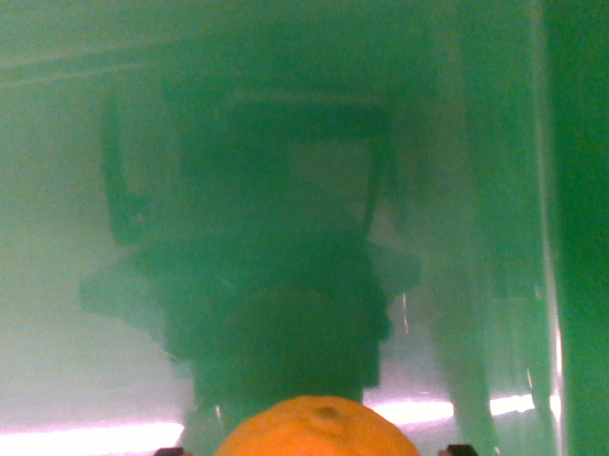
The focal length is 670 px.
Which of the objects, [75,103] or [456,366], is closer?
[75,103]

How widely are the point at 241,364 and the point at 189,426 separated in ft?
0.073

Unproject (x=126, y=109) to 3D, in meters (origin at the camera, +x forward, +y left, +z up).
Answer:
(0.167, 0.044, 0.029)

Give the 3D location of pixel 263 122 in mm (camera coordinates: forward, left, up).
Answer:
(171, 10, 27)

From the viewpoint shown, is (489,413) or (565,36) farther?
(489,413)

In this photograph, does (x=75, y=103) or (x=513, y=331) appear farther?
(x=513, y=331)

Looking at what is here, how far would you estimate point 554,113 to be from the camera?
17.6cm

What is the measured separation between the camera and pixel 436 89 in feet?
0.572

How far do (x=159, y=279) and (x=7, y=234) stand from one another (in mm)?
38

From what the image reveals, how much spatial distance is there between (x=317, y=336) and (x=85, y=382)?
62 mm

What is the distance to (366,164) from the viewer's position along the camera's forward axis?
0.176 metres

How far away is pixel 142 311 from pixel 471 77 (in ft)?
0.345

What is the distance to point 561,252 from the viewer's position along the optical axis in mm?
184

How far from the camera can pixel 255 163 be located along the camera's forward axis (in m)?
0.173

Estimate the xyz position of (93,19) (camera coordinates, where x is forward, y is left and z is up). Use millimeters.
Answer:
(163, 50, 50)

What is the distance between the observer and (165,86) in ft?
0.549

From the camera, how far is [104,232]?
17.2 centimetres

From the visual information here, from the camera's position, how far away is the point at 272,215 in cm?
17.6

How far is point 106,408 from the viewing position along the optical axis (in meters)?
0.180

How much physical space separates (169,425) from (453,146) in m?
0.107

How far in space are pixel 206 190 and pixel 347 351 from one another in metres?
0.059
